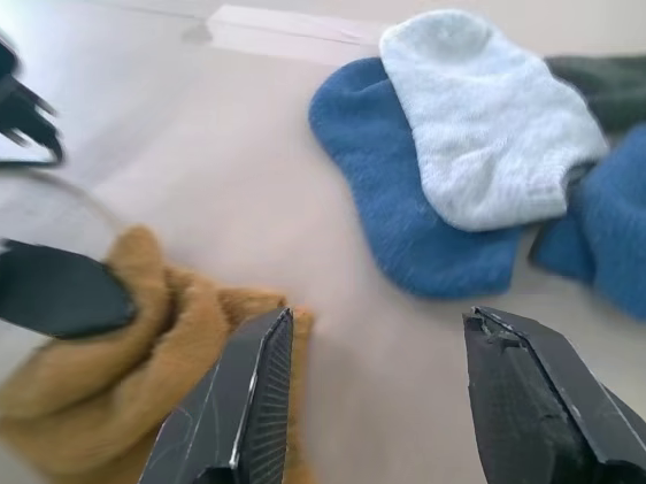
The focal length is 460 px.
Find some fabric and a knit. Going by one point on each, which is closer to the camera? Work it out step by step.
Fabric: at (500, 129), depth ≈ 20.0 cm
Knit: at (82, 410), depth ≈ 13.9 cm
Compare the depths: 13.9 < 20.0
Answer: knit
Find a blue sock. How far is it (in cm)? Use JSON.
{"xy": [435, 259], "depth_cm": 17.3}
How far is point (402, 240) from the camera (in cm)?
18.1
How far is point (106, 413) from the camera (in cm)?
13.7
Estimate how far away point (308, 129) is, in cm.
24.6
